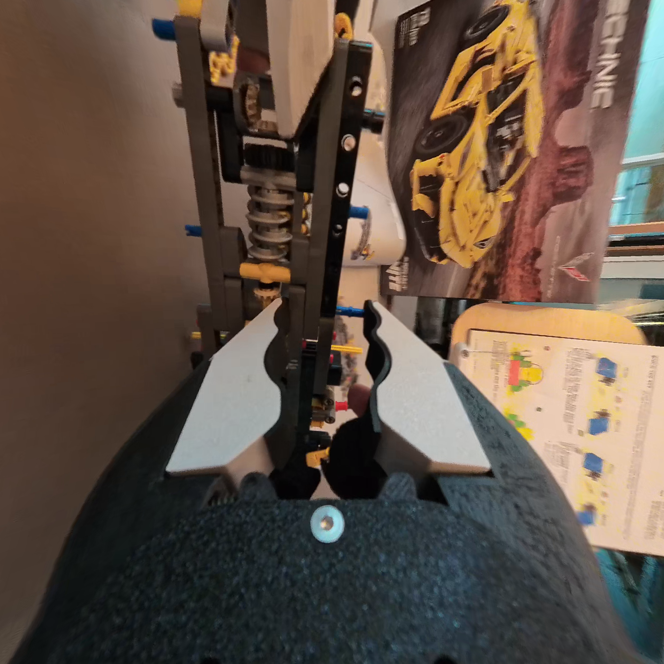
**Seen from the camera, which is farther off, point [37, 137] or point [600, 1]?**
point [600, 1]

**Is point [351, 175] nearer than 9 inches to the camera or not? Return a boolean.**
true

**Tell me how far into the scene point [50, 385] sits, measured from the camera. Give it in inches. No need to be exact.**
5 inches

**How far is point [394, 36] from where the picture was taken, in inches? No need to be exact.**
15 inches

